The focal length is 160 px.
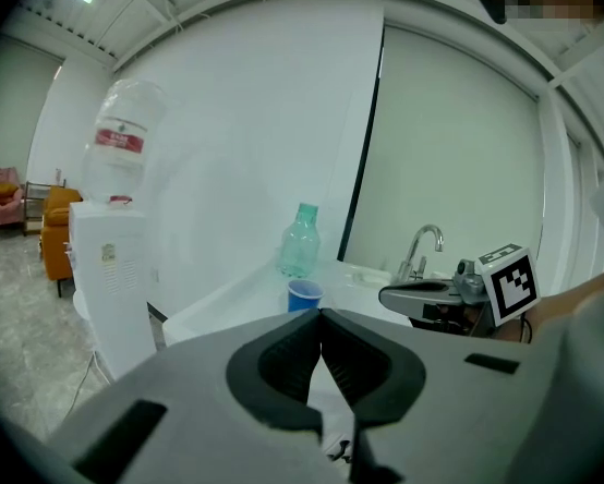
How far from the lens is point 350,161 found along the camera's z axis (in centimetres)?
58.3

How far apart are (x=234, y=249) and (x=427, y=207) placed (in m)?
0.939

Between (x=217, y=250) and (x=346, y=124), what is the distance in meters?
0.820

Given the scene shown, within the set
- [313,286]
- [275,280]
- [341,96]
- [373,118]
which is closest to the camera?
[313,286]

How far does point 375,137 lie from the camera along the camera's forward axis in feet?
2.153

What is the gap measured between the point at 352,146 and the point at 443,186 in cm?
51.0

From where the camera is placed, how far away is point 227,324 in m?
0.256

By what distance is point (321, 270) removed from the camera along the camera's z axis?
23.67 inches

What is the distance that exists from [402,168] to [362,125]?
0.935 feet

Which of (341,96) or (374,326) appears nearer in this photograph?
(374,326)

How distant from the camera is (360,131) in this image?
55.6 cm

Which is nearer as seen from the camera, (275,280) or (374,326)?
(374,326)

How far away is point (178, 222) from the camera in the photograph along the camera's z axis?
0.826 meters

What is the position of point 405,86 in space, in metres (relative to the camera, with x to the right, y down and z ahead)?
(0.553, -0.860, 0.576)

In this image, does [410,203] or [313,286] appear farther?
[410,203]

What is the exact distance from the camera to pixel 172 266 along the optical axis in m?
0.879

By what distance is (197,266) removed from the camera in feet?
2.702

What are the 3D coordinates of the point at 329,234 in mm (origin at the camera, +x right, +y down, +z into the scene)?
(109, -28, 640)

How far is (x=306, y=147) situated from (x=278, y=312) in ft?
2.002

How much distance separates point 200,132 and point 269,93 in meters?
0.440

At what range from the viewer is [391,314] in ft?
1.252

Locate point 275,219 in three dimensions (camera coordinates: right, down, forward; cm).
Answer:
(-11.3, -9.3, 68.6)

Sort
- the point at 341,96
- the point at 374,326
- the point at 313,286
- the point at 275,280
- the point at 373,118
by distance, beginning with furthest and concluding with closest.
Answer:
the point at 373,118, the point at 341,96, the point at 275,280, the point at 313,286, the point at 374,326
